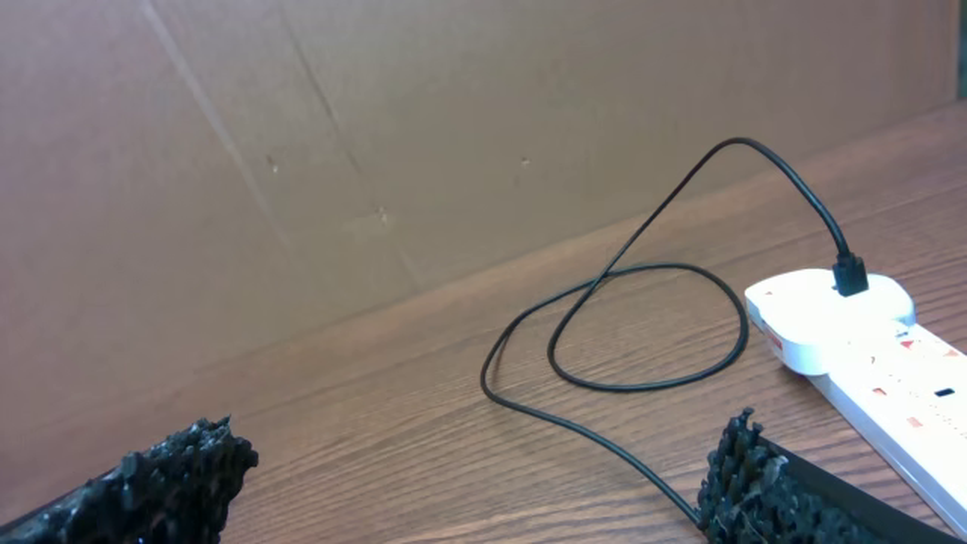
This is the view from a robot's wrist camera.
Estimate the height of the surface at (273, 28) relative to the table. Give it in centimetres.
approximately 35.8 centimetres
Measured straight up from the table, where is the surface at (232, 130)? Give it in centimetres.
approximately 28.2 centimetres
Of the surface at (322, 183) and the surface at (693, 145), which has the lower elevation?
the surface at (693, 145)
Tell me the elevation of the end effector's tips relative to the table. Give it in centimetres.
approximately 18.5 centimetres
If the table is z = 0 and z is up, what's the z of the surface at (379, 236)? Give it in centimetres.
approximately 9.3 centimetres
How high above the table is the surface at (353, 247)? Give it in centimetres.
approximately 9.2 centimetres
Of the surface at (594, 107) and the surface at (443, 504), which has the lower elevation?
the surface at (443, 504)
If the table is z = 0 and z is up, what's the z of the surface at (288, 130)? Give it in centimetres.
approximately 25.5 centimetres
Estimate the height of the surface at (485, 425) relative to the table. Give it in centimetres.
approximately 0.0 centimetres
